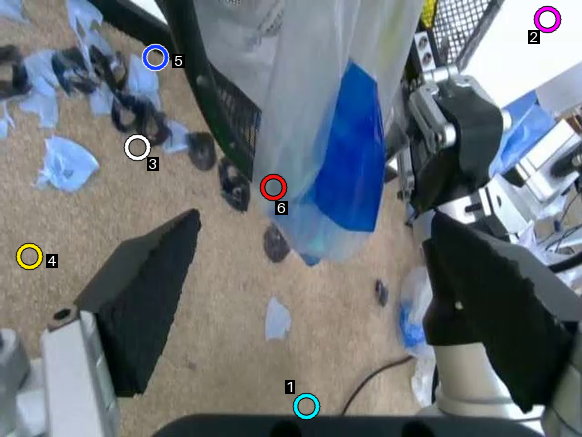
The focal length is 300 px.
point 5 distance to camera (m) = 0.500
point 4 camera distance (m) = 0.354
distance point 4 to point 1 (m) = 0.456
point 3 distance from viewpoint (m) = 0.459
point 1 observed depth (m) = 0.544
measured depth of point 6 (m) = 0.150
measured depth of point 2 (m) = 0.481
